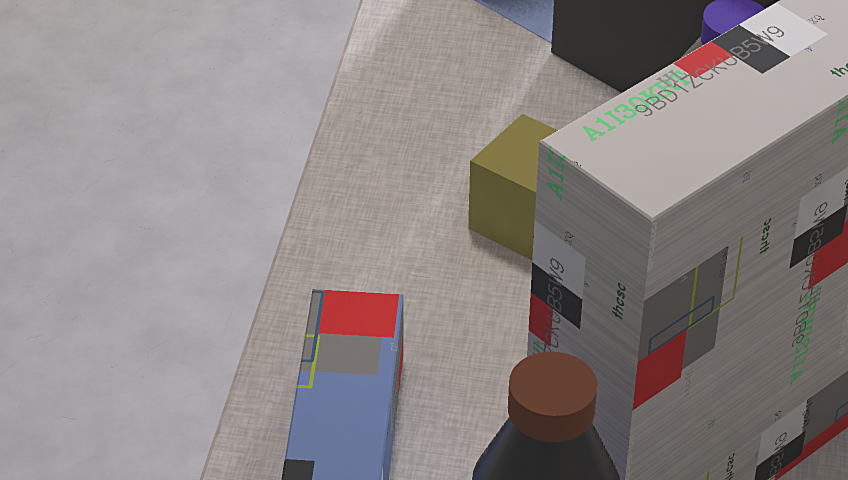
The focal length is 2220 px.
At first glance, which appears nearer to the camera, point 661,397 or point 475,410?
point 661,397

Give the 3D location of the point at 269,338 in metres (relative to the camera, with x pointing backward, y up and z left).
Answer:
(-1.004, -0.045, 0.070)

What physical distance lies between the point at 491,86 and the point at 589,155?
1.198ft

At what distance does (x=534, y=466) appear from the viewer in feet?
2.488

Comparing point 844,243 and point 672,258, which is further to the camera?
point 844,243

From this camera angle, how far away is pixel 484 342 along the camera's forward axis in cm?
100.4

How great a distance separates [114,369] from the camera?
2.138 metres

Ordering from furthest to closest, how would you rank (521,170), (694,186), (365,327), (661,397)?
(521,170) > (365,327) > (661,397) > (694,186)

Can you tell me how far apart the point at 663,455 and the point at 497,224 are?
21.7 centimetres

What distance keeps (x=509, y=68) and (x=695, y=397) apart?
0.342m

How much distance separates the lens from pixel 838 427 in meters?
0.959

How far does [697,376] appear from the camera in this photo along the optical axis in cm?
84.0

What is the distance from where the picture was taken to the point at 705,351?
833 millimetres

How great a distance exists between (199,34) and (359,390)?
1642 mm

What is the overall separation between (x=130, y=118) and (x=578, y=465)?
1.710m

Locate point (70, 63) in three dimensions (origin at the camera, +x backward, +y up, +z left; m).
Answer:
(-2.485, 0.198, 0.396)

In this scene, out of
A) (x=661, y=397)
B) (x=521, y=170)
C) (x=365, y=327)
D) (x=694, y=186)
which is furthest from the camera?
(x=521, y=170)

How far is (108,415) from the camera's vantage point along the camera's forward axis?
209.4 cm

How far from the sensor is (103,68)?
8.134ft

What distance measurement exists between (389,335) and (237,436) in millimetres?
80

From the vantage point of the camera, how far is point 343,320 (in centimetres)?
95.8

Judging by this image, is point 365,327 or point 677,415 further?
point 365,327

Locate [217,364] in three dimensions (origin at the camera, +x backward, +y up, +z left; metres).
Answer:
(-2.144, -0.120, 0.200)
